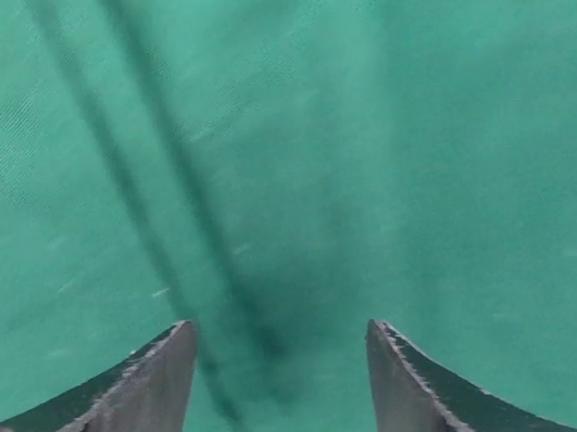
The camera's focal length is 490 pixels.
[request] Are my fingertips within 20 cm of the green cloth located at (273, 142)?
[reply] Yes
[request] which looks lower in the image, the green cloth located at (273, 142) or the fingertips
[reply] The fingertips
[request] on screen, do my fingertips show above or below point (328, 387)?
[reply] Above
